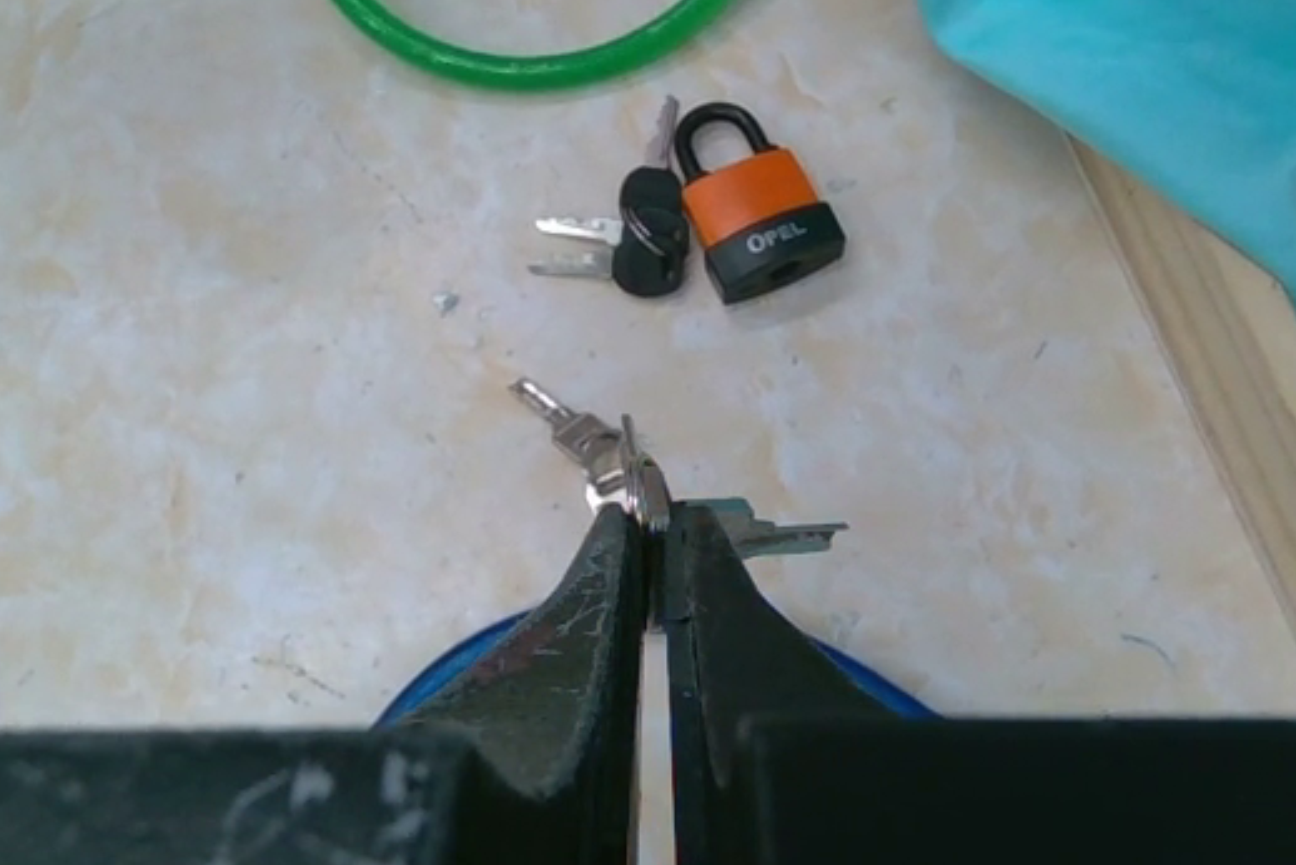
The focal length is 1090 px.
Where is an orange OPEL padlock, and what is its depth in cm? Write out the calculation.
Location: (765, 226)
Edges: (693, 220), (801, 166)
Apparent span = √((801 - 693)² + (220 - 166)²) = 121 px
Real span ≈ 4.1 cm
Distance = focal length · real span / apparent span = 1090 · 4.1 / 121 = 36.9 cm
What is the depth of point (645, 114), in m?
0.398
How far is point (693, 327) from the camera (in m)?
0.376
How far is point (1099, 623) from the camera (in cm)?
35.0
